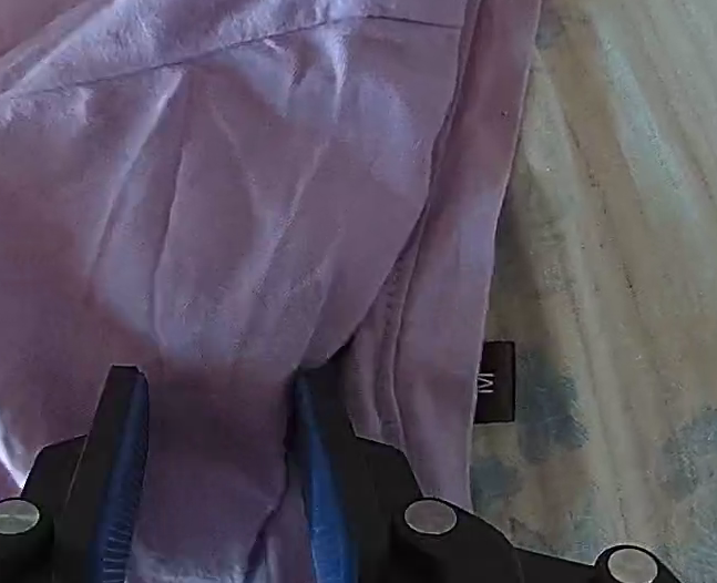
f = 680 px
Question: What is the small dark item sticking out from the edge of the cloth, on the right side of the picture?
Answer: It is a black size tag with a letter M on it.

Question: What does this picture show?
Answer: A black gripper with blue inner pads is positioned around a fold of pinkish-purple fabric lying on a pale, patterned surface.

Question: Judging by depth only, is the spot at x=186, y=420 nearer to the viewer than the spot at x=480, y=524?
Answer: no

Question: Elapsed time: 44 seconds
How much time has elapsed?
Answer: 44 seconds have elapsed.

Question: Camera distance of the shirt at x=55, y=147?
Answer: Looks like 129 millimetres.

